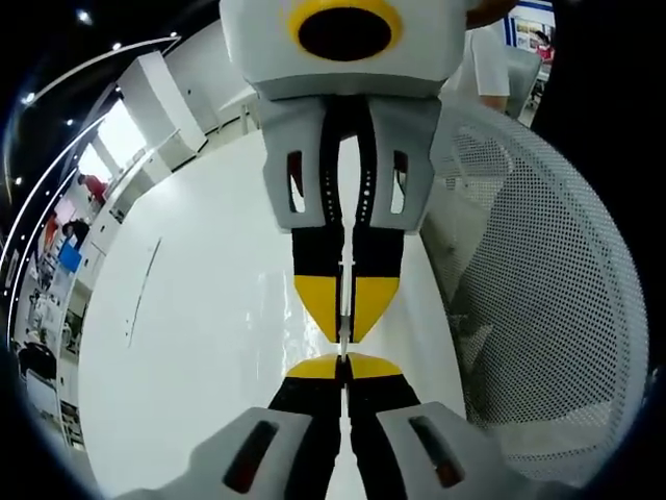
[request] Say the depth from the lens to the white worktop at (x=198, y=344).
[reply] Approximately 249 millimetres.
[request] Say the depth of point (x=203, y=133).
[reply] Approximately 3499 millimetres.
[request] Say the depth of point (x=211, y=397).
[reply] Approximately 201 millimetres.
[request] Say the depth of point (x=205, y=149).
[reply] Approximately 3257 millimetres.
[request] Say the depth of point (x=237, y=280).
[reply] Approximately 298 millimetres.
